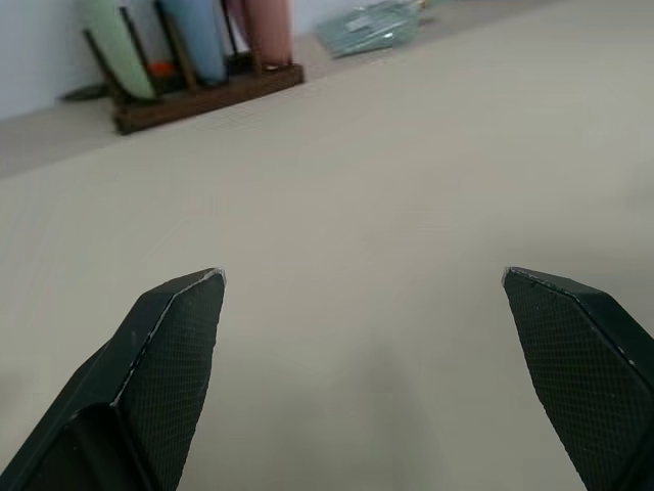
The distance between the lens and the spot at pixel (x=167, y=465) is 6.6 cm.
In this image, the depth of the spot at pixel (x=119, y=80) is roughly 40.7 cm.
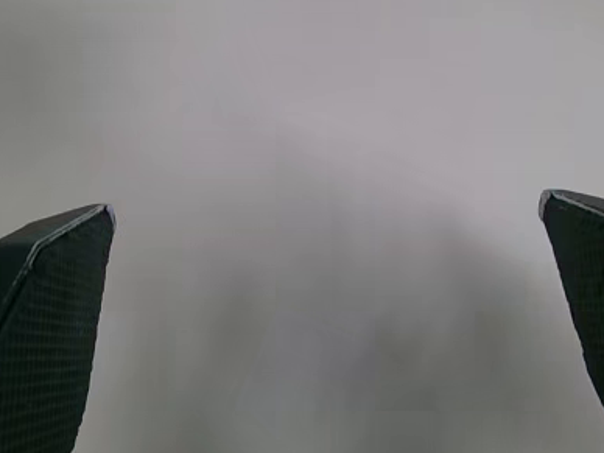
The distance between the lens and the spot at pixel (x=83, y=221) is 8.7 cm.
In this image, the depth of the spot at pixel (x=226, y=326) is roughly 14.0 cm.
